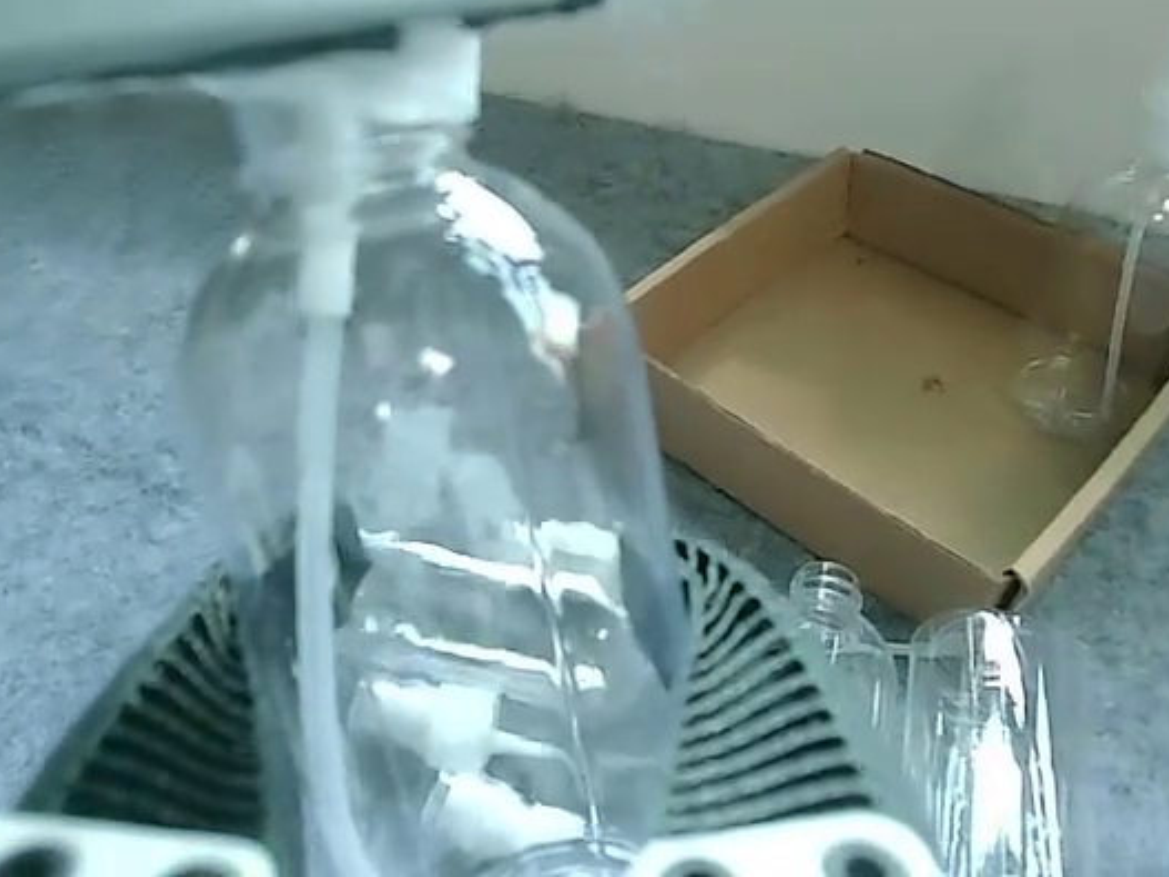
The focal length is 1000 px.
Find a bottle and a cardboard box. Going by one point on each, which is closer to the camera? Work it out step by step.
Bottle: pixel (1110, 316), depth ~ 34.0 cm
Cardboard box: pixel (839, 338), depth ~ 38.5 cm
Compare the depths: 34.0 < 38.5
Closer to the camera: bottle
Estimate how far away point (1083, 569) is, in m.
0.303
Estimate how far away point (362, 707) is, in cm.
9.9
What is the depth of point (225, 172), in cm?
51.6
